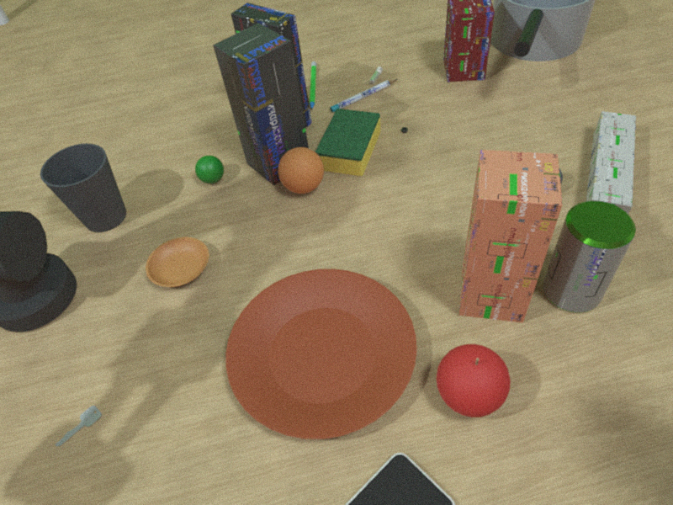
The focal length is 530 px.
1. Please report how much more distance separates the camera from the box seen at <262, 96> than from point <466, 279>.
12.1 centimetres
2. Please report how much more distance separates the camera from the ball seen at <300, 170> than from point <322, 375>.
14.4 centimetres
3. Please report how much more distance separates the camera from point <502, 45> than from point <557, 204>.
49.4 centimetres
4. Please report how much more distance separates the camera from point <296, 49> than from point <607, 284>.
19.9 centimetres
